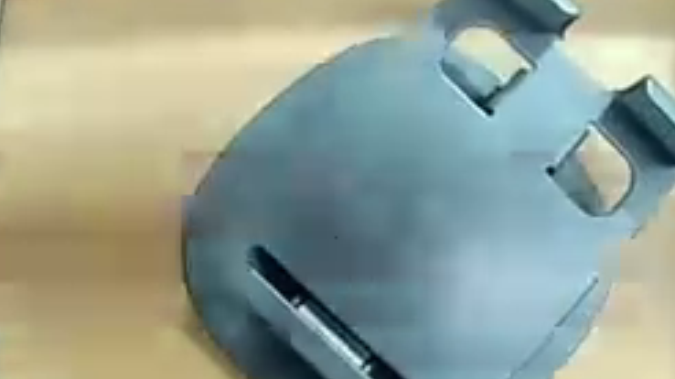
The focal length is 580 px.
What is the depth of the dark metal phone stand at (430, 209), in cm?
10.5
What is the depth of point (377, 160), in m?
0.10
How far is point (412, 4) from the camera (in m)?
0.12
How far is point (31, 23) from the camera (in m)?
0.11
